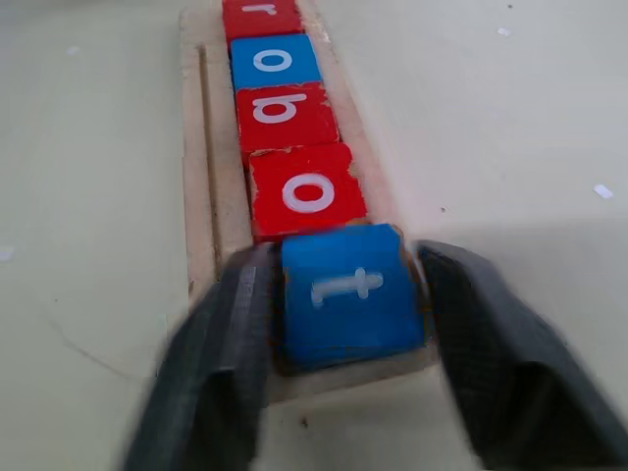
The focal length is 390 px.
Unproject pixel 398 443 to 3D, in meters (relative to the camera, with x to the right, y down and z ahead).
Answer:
(0.019, 0.043, 0.080)

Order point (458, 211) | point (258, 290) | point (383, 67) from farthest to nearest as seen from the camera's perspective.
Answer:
1. point (383, 67)
2. point (458, 211)
3. point (258, 290)

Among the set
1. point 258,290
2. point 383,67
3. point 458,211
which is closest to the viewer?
point 258,290

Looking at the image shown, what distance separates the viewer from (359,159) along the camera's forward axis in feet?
0.396

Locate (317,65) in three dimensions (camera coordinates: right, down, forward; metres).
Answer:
(0.003, -0.061, 0.138)

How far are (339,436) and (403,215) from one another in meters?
0.063

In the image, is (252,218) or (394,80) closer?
(252,218)

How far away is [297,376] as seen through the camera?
0.088 m

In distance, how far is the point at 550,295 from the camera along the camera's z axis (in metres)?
0.102

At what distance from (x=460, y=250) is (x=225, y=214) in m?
0.063

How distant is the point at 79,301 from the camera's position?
0.105 metres

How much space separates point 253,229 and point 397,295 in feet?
0.135

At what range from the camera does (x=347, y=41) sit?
16.6 centimetres

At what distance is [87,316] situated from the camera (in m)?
0.102

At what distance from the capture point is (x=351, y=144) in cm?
12.4

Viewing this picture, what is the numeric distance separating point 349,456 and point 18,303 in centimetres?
9.6

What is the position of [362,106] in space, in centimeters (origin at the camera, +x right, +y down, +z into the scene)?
(2.0, -4.8, 14.4)

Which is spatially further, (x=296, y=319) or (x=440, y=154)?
(x=440, y=154)

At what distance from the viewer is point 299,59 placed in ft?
0.460

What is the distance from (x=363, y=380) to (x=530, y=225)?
7.2 cm

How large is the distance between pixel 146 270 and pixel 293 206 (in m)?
0.045

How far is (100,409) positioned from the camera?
8.9 cm

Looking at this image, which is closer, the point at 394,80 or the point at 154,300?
the point at 154,300
